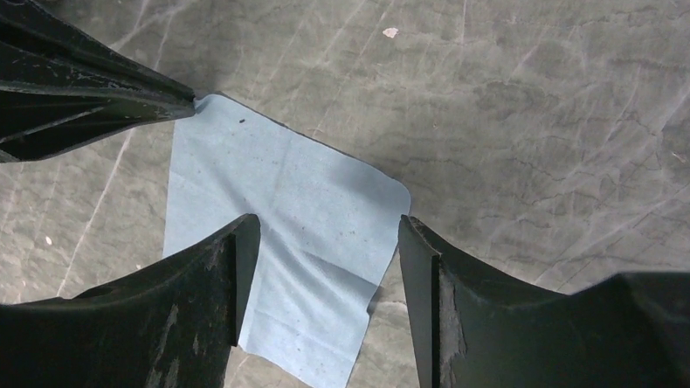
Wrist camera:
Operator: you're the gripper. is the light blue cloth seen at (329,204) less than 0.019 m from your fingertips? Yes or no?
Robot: No
